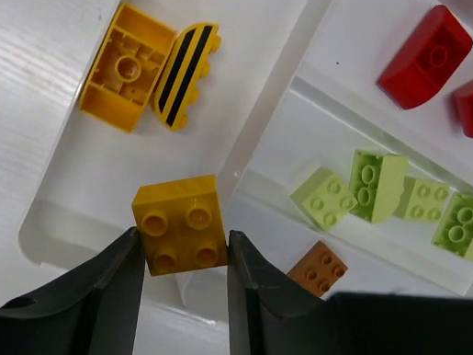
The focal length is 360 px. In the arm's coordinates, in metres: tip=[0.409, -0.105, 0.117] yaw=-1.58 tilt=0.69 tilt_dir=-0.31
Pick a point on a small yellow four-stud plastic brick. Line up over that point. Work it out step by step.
Small yellow four-stud plastic brick: at (179, 224)
Going straight down, the gripper lands at: (180, 237)
Error right in the image ≈ -0.003 m
Error up in the image ≈ 0.010 m
Image right, in the arm's axes = (cos(yaw), sin(yaw)) = (cos(-1.58), sin(-1.58)) = (-0.009, -1.000)
Image up, in the arm's axes = (-sin(yaw), cos(yaw)) = (1.000, -0.009)
Move = error right * image right + error up * image up = -0.003 * (-0.009, -1.000) + 0.010 * (1.000, -0.009) = (0.010, 0.003) m
New position = tip + move = (0.409, -0.105) + (0.010, 0.003) = (0.419, -0.102) m
Distance to move = sqrt(0.010^2 + 0.003^2) = 0.010 m
Lined up before the move (within 0.02 m)? 0.010 < 0.02, so yes
